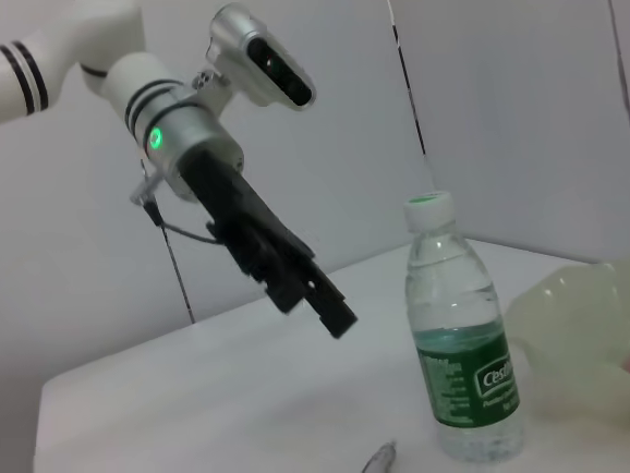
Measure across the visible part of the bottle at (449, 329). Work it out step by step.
Real span ≈ 5.9 cm
Endpoints: (413, 338), (501, 318)
Apparent span = sqrt((501 - 413)^2 + (338 - 318)^2) = 90 px
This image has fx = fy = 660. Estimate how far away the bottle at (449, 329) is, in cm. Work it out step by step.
Distance = focal length * real span / apparent span = 660 * 5.9 / 90 = 43.3 cm
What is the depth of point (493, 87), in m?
0.793
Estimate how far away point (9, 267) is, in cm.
83.8
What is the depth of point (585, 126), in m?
0.678
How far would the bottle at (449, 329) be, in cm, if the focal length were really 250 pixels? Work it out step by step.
Distance = focal length * real span / apparent span = 250 * 5.9 / 90 = 16.4 cm
